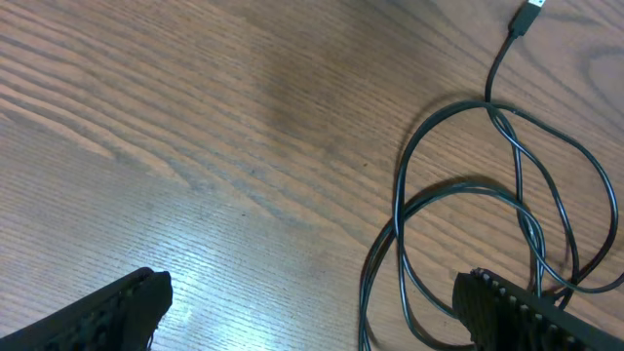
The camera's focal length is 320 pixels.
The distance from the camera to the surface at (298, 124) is 26.4 cm.
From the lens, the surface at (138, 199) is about 24.7 cm away.
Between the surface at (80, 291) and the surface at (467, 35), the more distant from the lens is the surface at (467, 35).
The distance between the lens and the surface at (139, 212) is 24.7 cm.
